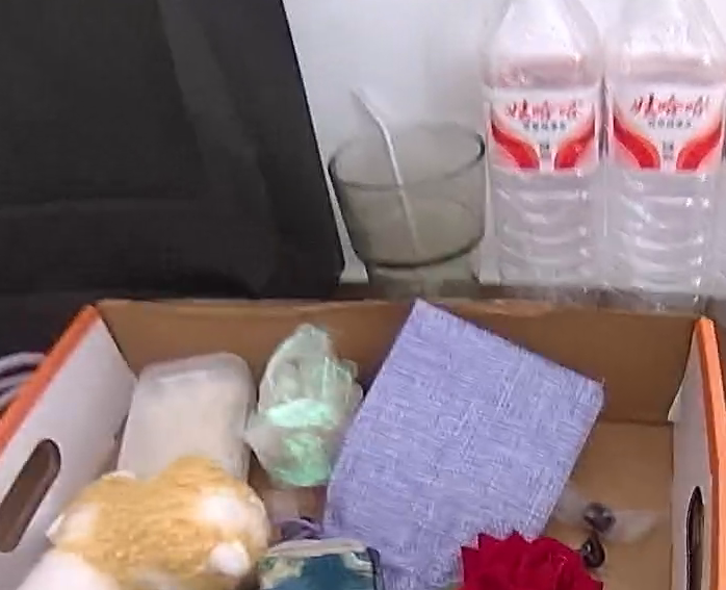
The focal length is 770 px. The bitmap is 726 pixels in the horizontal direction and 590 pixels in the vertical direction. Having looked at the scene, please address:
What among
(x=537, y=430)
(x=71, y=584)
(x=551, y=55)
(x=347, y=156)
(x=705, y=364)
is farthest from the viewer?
(x=347, y=156)

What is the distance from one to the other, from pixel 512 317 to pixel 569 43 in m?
0.139

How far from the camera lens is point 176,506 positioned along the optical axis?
10.85 inches

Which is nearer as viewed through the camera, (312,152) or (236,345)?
(236,345)

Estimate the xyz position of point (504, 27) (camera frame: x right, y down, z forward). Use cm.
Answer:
(6.5, -13.4, 36.3)

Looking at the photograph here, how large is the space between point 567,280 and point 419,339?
116 mm

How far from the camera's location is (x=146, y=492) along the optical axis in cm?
28.6

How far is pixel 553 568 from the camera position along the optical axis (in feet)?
0.868

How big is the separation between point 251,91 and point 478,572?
0.269 m

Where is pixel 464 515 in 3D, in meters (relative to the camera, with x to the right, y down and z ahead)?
(0.042, 0.091, 0.308)

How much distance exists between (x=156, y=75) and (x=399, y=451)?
0.679 feet

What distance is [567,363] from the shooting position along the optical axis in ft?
1.184

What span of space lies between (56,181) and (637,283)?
326 millimetres

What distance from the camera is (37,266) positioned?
457 millimetres

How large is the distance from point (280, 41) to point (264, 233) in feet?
0.371

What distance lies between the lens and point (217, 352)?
0.416m

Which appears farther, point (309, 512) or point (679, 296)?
point (679, 296)

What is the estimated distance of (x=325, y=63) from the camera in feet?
1.471

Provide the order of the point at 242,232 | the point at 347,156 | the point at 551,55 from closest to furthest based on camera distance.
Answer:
the point at 551,55 → the point at 242,232 → the point at 347,156

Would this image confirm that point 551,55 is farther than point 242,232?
No

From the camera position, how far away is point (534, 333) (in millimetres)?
356

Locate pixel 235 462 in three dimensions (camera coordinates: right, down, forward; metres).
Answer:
(-0.062, 0.079, 0.364)

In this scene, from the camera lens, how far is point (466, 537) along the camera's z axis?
302 mm
